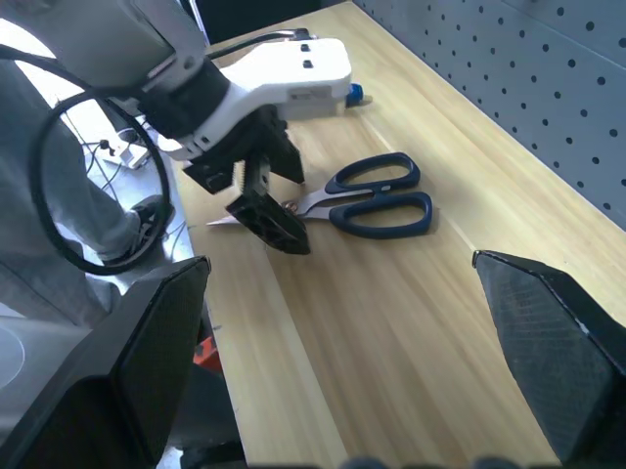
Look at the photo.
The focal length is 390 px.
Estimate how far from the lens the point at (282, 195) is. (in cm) The depth is 34.2cm.
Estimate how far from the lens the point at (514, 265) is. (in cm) The depth is 8.7cm.
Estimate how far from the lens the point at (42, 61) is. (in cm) The depth is 19.3cm.
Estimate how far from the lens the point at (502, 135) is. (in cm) The depth is 35.5cm.
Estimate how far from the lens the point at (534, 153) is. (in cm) The depth is 33.8cm.
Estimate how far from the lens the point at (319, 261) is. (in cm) The depth is 29.5cm.
